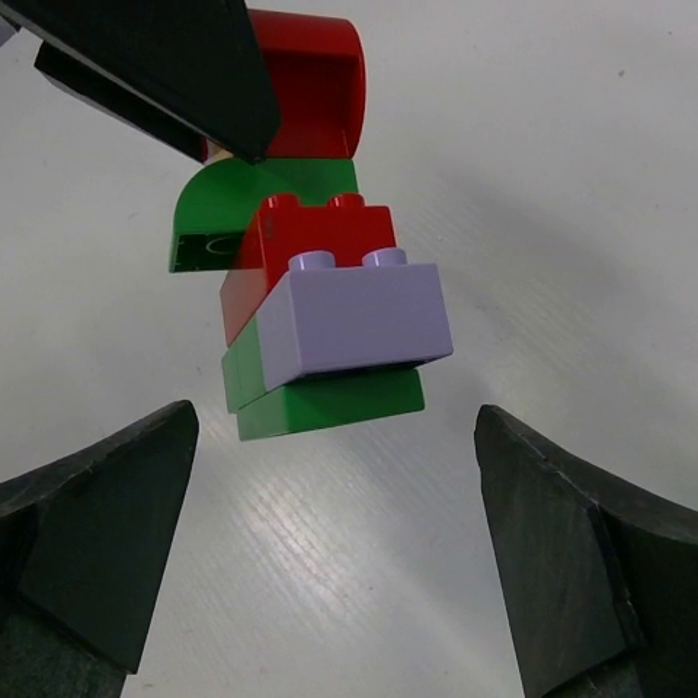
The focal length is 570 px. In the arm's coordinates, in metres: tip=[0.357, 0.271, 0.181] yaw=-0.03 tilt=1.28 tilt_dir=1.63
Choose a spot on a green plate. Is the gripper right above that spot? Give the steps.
Green plate: pixel (327, 403)
Going straight down, the gripper lands at: (333, 417)
Gap right in the image ≈ 0.010 m
Gap up in the image ≈ -0.007 m (measured in the arm's xy plane; from this camera angle, the point appears above the landing spot)
Image right, in the arm's axes = (cos(yaw), sin(yaw)) = (cos(-0.03), sin(-0.03)) = (1.000, -0.030)
Image up, in the arm's axes = (-sin(yaw), cos(yaw)) = (0.030, 1.000)
Move = gap right × image right + gap up × image up = 0.010 × (1.000, -0.030) + (-0.007) × (0.030, 1.000) = (0.010, -0.007) m
Goal = tip + move = (0.357, 0.271) + (0.010, -0.007) = (0.367, 0.264) m
Distance to move = √(0.010² + (-0.007)²) = 0.012 m
Lined up (within 0.02 m)? 0.012 < 0.02, so yes
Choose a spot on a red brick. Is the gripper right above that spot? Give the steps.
Red brick: pixel (314, 239)
Going straight down, the gripper lands at: (333, 417)
Gap right in the image ≈ 0.009 m (measured in the arm's xy plane; from this camera angle, the point appears left of the landing spot)
Gap up in the image ≈ 0.028 m
Image right, in the arm's axes = (cos(yaw), sin(yaw)) = (cos(-0.03), sin(-0.03)) = (1.000, -0.030)
Image up, in the arm's axes = (-sin(yaw), cos(yaw)) = (0.030, 1.000)
Move = gap right × image right + gap up × image up = 0.009 × (1.000, -0.030) + 0.028 × (0.030, 1.000) = (0.010, 0.028) m
Goal = tip + move = (0.357, 0.271) + (0.010, 0.028) = (0.367, 0.299) m
Distance to move = √(0.010² + 0.028²) = 0.030 m
Lined up (within 0.02 m)? 0.030 ≥ 0.02, so no
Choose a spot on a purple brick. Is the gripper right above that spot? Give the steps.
Purple brick: pixel (364, 322)
Going straight down, the gripper lands at: (333, 417)
Gap right in the image ≈ 0.021 m
Gap up in the image ≈ 0.006 m
Image right, in the arm's axes = (cos(yaw), sin(yaw)) = (cos(-0.03), sin(-0.03)) = (1.000, -0.030)
Image up, in the arm's axes = (-sin(yaw), cos(yaw)) = (0.030, 1.000)
Move = gap right × image right + gap up × image up = 0.021 × (1.000, -0.030) + 0.006 × (0.030, 1.000) = (0.021, 0.005) m
Goal = tip + move = (0.357, 0.271) + (0.021, 0.005) = (0.378, 0.276) m
Distance to move = √(0.021² + 0.005²) = 0.022 m
Lined up (within 0.02 m)? 0.022 ≥ 0.02, so no
